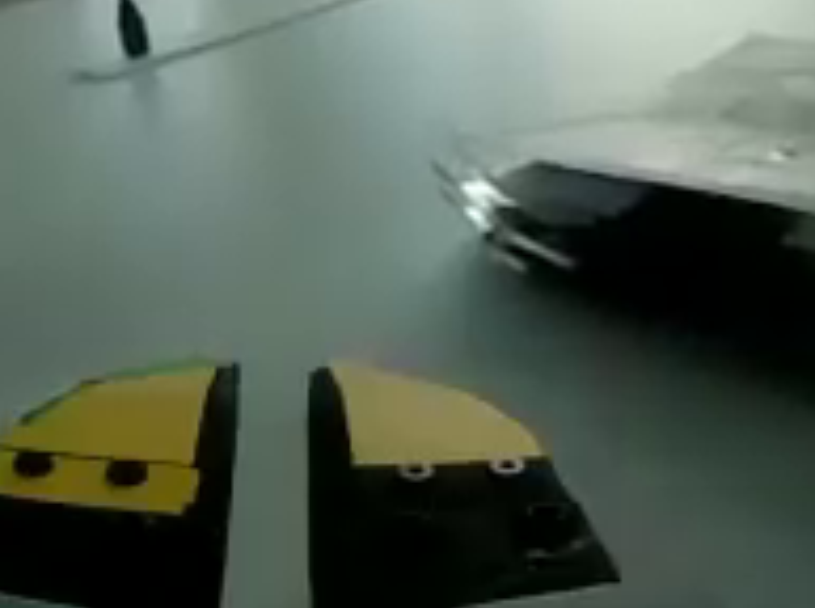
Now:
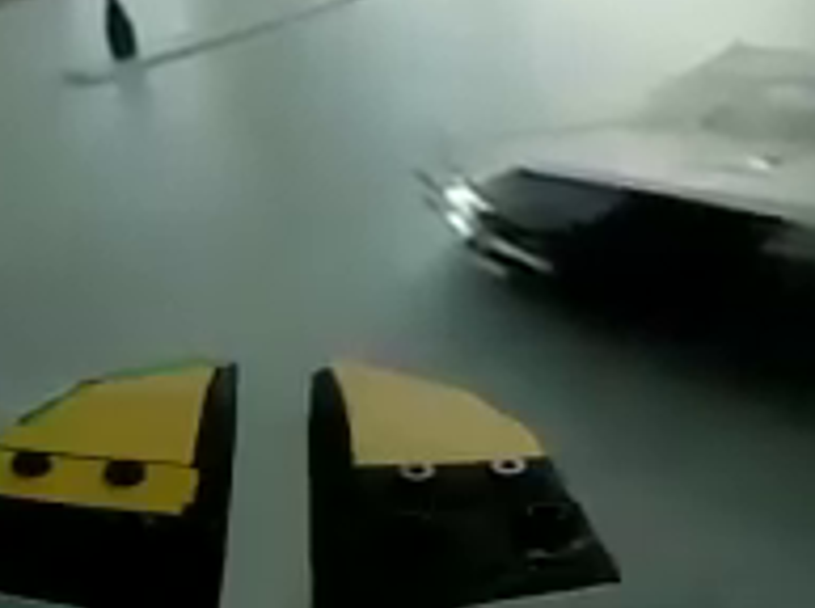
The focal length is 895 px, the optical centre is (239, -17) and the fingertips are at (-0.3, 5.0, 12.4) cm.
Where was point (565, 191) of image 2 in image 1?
[586, 185]
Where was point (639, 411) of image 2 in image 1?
[658, 405]
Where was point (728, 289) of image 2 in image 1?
[749, 281]
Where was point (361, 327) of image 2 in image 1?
[372, 326]
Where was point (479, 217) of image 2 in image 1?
[497, 211]
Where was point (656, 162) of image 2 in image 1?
[675, 155]
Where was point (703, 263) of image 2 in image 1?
[724, 256]
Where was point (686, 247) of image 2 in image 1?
[708, 239]
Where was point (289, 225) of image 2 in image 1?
[301, 223]
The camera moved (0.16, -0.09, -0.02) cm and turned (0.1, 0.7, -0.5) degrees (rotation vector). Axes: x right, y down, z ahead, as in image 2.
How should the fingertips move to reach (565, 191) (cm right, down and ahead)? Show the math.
Same point in image 1: (586, 185)
Lens distortion: too large to triangulate
Depth by eye: about 20.1 cm
Right of the camera: about 7.8 cm
Down from the camera: about 5.0 cm
Offset = (right, down, depth) - fingertips = (7.8, 5.0, 20.1) - (-0.3, 5.0, 12.4) = (8.1, 0.0, 7.7) cm
Is that point where the fingertips would close? no
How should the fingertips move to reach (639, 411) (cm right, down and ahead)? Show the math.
Same point in image 1: (658, 405)
Lens distortion: too large to triangulate
Depth by eye: about 14.9 cm
Right of the camera: about 7.9 cm
Down from the camera: about 8.5 cm
Offset = (right, down, depth) - fingertips = (7.9, 8.5, 14.9) - (-0.3, 5.0, 12.4) = (8.2, 3.5, 2.5) cm
Is that point where the fingertips would close? no
